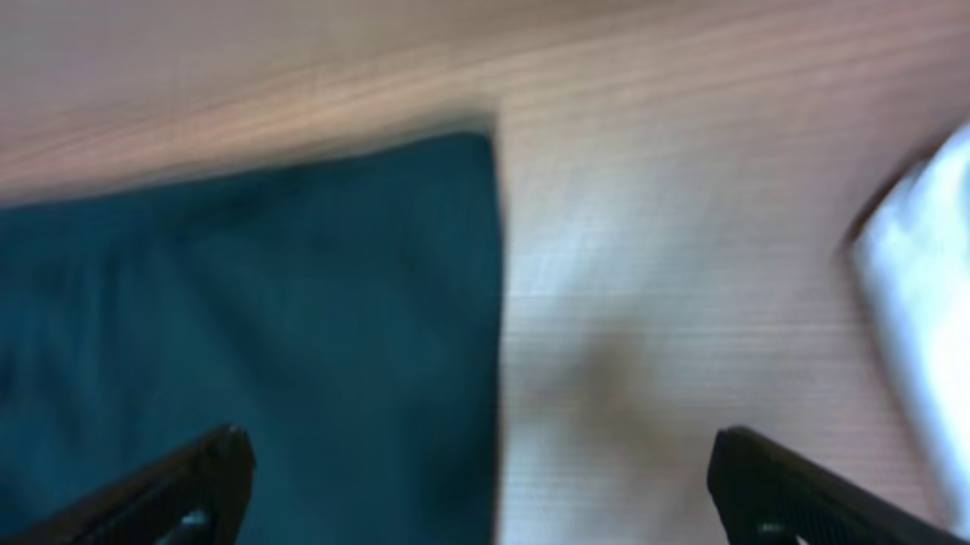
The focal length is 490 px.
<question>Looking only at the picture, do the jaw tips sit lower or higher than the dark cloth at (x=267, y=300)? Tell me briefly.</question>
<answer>The jaw tips are lower in the picture.</answer>
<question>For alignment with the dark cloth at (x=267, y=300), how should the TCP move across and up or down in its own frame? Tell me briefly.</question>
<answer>It's 115mm to the left and 52mm down.</answer>
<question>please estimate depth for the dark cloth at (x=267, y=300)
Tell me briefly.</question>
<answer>Approximately 262mm.</answer>
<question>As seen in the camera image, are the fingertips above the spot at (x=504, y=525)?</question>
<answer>Yes.</answer>
